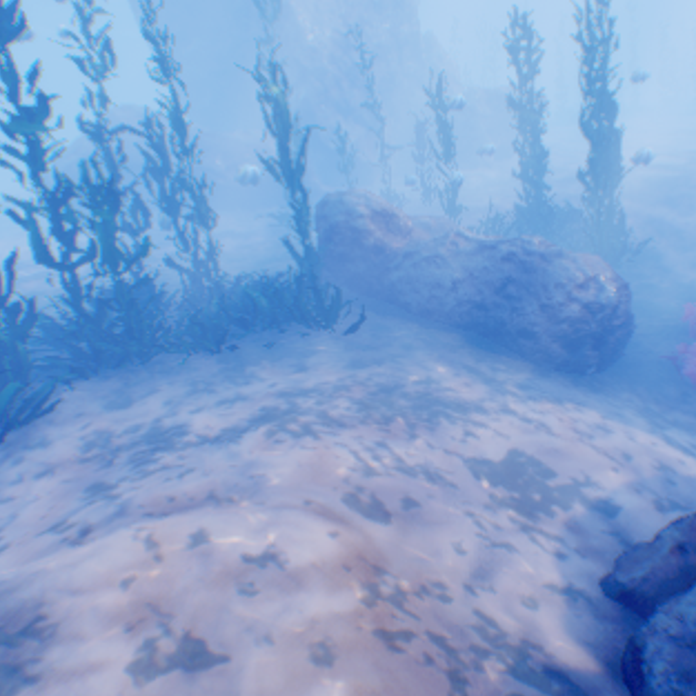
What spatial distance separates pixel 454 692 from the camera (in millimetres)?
4139

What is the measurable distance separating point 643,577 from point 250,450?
3849mm

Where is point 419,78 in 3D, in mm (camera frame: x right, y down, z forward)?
(3411, -12293, 31985)

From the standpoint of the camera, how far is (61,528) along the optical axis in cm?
568

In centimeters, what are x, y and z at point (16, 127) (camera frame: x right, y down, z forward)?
(-428, -294, 1021)

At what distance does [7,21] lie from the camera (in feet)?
32.4

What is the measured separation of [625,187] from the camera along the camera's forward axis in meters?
21.4

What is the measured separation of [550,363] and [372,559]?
7052 mm

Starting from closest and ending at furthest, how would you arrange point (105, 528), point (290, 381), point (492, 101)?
1. point (105, 528)
2. point (290, 381)
3. point (492, 101)

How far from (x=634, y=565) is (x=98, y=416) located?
699 centimetres

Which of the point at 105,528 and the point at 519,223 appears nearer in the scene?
the point at 105,528

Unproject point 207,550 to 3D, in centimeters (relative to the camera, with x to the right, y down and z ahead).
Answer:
(-87, 133, 494)

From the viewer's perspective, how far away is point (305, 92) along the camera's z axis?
26.8 metres

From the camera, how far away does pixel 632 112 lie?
4719 cm

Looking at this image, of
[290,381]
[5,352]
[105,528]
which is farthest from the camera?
[5,352]

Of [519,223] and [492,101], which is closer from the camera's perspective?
[519,223]

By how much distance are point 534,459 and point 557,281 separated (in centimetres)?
442

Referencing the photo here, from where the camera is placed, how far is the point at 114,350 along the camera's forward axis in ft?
37.1

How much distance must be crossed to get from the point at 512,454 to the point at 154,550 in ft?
14.5

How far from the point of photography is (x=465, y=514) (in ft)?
21.2

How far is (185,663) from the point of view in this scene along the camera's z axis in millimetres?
3997

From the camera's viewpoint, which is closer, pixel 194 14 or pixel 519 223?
pixel 519 223

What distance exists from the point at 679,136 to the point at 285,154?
2562cm
